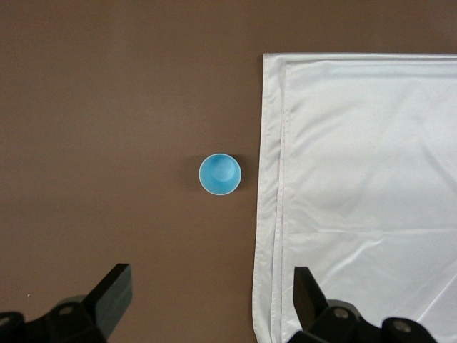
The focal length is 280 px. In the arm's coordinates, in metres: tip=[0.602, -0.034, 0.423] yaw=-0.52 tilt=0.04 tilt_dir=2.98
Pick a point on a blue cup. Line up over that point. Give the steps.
Blue cup: at (219, 173)
Spot straight below the gripper: (233, 185)
Offset right in the picture ≈ -0.030 m
Offset up in the picture ≈ 0.022 m
Picture right, in the arm's axes = (cos(yaw), sin(yaw)) = (cos(-0.52), sin(-0.52)) = (0.868, -0.497)
Picture up, in the arm's axes = (-sin(yaw), cos(yaw)) = (0.497, 0.868)
Move = offset right × picture right + offset up × picture up = -0.030 × (0.868, -0.497) + 0.022 × (0.497, 0.868) = (-0.015, 0.034) m
New position = tip + move = (0.602, -0.034) + (-0.015, 0.034) = (0.587, 0.000) m
Length of the move = √((-0.015)² + 0.034²) = 0.037 m
Lined up before the move (within 0.02 m)? 0.037 ≥ 0.02, so no
